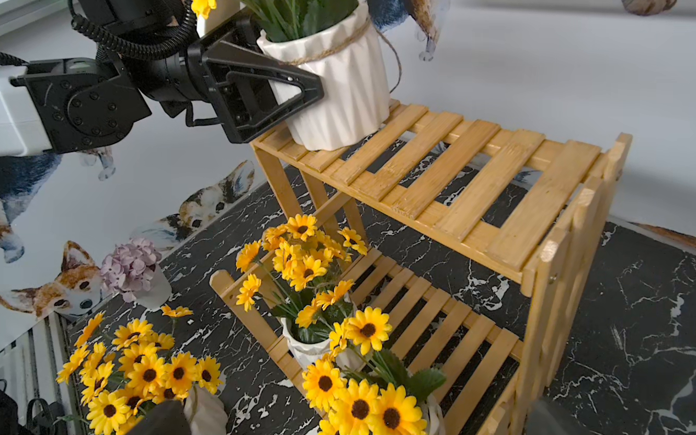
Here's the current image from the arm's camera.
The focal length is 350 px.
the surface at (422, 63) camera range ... 0.635 m
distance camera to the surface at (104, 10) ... 0.272 m
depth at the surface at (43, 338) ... 0.650 m
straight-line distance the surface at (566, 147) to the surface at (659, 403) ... 0.308 m
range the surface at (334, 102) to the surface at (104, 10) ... 0.188 m
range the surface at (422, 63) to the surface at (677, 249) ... 0.459 m
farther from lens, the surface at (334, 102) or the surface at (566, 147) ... the surface at (334, 102)
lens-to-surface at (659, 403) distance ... 0.342 m
